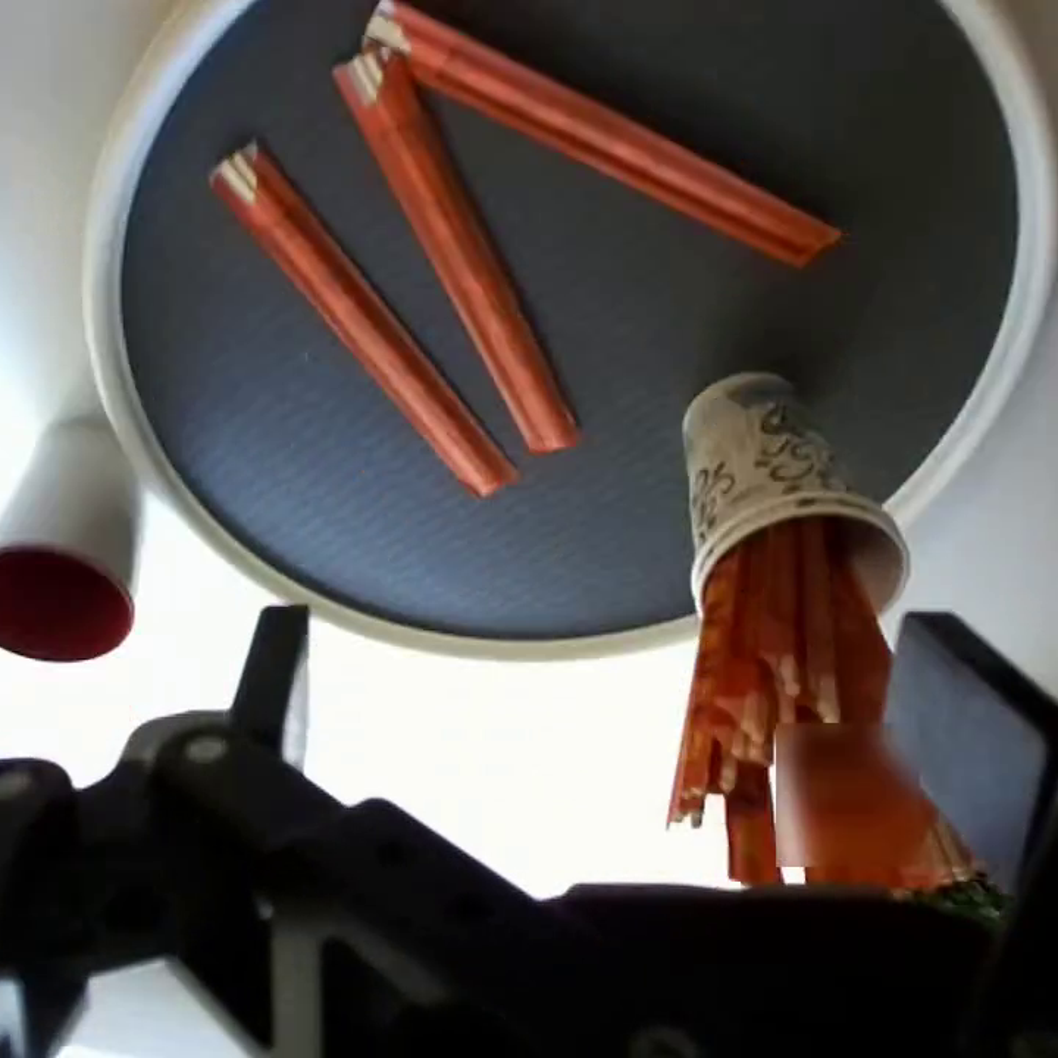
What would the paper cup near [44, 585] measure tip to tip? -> 11.3 cm.
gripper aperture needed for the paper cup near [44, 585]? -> 7.1 cm.
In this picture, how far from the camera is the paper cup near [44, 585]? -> 55.3 cm.
